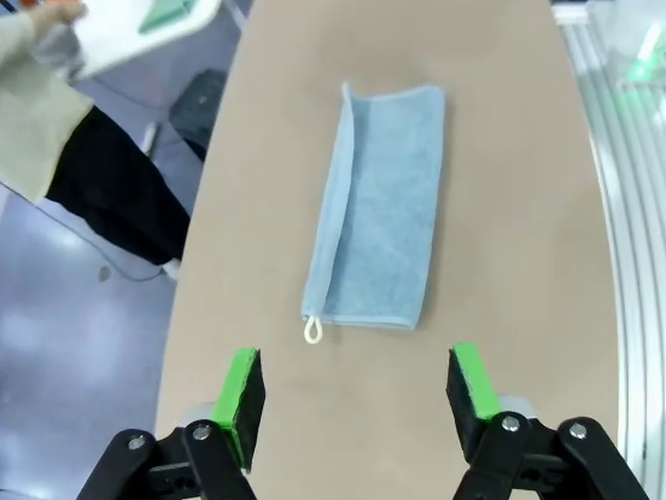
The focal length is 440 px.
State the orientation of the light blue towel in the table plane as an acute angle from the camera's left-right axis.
Roughly 79 deg.

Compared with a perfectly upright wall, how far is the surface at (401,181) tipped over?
Roughly 89 deg.

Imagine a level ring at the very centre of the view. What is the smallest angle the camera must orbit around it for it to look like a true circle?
Roughly 29 deg.

